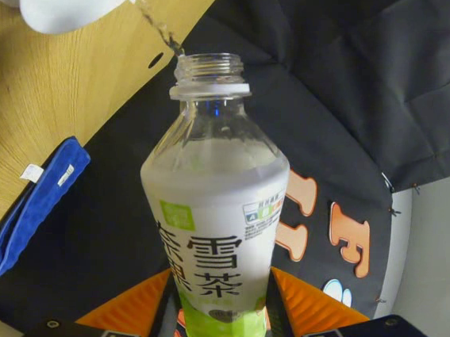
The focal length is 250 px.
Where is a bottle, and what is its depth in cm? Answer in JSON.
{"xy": [215, 166], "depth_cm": 7.7}
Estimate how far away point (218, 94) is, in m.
0.082
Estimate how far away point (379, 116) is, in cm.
79.8
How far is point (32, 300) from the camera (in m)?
0.310
